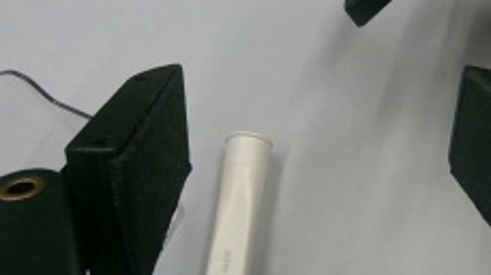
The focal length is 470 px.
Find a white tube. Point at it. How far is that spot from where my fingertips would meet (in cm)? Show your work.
Where the fingertips would meet: at (308, 100), depth: about 10.8 cm
White tube: at (236, 220), depth: about 23.4 cm
Forward = object depth - fingertip depth = 23.4 - 10.8 = 12.6 cm
Right of the fingertips: about -3.0 cm
Down from the fingertips: about 5.4 cm
Distance = sqrt(forward^2 + right^2 + down^2) = sqrt(12.6^2 + (-3.0)^2 + 5.4^2) = 14.0 cm
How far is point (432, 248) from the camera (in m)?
0.24
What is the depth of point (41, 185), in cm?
7.2
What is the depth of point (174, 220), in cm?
25.9
